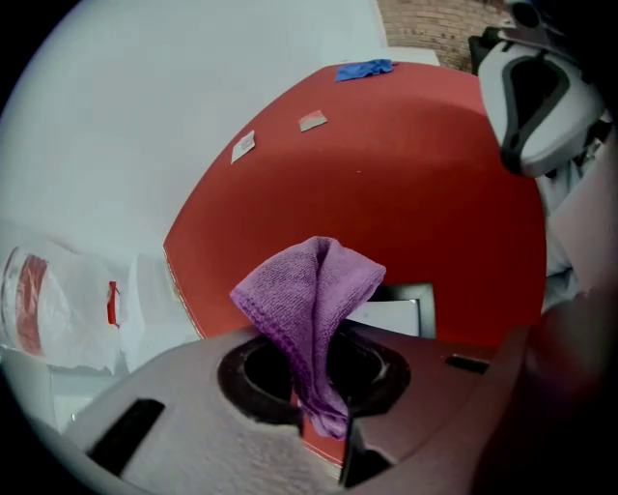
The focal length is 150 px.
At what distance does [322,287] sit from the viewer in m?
0.10

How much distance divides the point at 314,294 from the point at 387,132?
0.28m

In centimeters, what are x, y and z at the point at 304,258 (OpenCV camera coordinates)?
(-0.3, 0.8, 10.0)

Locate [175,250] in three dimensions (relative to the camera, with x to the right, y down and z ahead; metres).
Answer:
(-0.367, 0.011, 0.316)

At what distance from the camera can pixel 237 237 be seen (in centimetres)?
23.1

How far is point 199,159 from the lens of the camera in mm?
374

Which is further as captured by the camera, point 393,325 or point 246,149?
point 246,149

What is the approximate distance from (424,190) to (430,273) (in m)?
0.10

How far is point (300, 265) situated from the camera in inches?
3.76

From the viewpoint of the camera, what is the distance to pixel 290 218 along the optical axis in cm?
20.2

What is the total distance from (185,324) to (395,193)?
0.44 meters

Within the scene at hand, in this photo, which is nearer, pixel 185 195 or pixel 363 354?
pixel 363 354

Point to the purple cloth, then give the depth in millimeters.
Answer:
[314,291], 92 millimeters

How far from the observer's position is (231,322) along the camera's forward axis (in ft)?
0.60

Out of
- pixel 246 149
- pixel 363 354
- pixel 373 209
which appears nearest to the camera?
pixel 363 354

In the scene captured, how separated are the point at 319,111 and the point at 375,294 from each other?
1.361 ft

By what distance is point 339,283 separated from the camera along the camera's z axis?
0.318 feet

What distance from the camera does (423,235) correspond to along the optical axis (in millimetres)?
133
